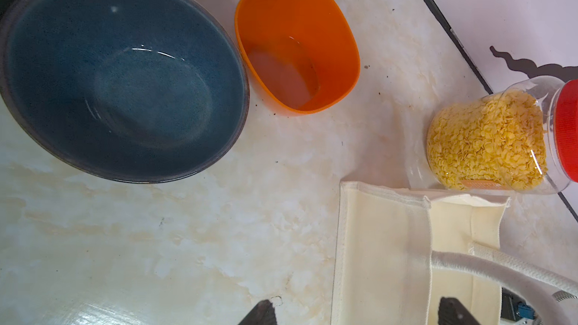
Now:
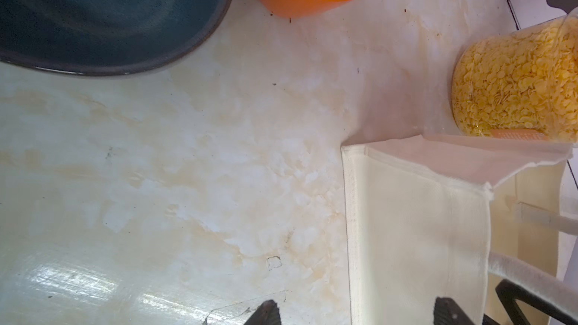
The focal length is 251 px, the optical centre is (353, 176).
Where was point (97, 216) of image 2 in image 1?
[150, 267]
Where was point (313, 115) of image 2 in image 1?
[306, 181]
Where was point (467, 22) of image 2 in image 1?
[436, 92]
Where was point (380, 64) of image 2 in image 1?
[360, 136]
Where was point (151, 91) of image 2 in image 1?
[191, 177]
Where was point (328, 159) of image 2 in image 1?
[319, 214]
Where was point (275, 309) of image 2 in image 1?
on the gripper
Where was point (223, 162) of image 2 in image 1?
[238, 222]
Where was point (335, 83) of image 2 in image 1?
[324, 155]
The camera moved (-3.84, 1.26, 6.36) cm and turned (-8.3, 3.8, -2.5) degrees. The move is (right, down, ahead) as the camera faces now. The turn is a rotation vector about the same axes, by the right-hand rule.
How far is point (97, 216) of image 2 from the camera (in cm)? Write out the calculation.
In image 1: (150, 267)
Lens distortion: small
With the camera's turn undone = (150, 267) rotated by (8.3, -3.8, 2.5) degrees = (127, 222)
Parallax in x = 127 − 97 = 30 px
Pixels from centre = 127 − 353 = -226 px
Depth = (focal length × move right − pixels from centre × move ahead) ÷ parallax = (251 × (-3.84) − (-226) × 6.36) ÷ 30 = (-963.84 − (-1437.36)) ÷ 30 = 473.52 ÷ 30 = 15.8 cm
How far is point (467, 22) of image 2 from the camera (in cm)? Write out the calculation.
In image 1: (436, 92)
Lens distortion: small, but non-square pixels can throw off triangulation
Depth ≈ 34.6 cm
